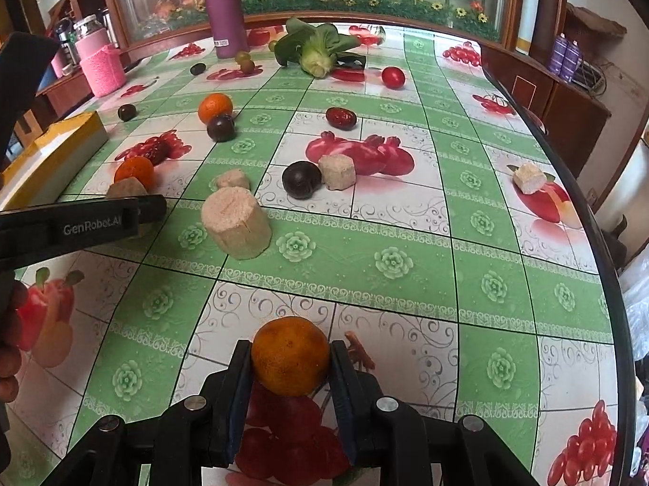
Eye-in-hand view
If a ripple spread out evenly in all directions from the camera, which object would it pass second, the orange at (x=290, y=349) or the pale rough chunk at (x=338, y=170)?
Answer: the pale rough chunk
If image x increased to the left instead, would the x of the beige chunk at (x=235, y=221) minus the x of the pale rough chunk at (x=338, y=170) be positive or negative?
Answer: positive
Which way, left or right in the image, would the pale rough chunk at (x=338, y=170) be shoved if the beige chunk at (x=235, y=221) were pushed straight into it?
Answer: right
